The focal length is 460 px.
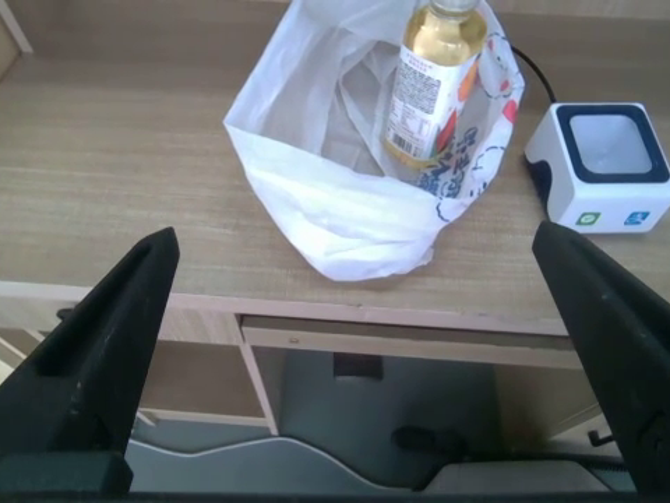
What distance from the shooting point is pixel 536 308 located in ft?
1.324

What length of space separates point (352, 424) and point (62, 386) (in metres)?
1.006

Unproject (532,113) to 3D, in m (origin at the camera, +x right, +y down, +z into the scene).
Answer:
(0.230, -0.159, 0.548)

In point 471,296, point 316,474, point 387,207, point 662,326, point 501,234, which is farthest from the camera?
point 316,474

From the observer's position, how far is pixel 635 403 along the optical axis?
3.55 inches

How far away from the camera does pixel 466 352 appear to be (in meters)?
0.493

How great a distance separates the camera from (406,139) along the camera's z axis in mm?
464

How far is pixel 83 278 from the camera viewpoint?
0.391 meters

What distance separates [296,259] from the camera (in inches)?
16.31

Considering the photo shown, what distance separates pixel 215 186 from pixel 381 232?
18.5 centimetres

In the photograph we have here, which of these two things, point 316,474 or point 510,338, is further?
point 316,474

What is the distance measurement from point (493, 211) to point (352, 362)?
702 mm

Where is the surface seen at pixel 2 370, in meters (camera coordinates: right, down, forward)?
(-0.472, 0.170, 0.623)

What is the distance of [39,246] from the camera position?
1.334 ft

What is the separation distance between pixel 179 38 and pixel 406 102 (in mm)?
347

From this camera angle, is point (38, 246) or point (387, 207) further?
point (38, 246)

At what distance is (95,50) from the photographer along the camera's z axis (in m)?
0.575
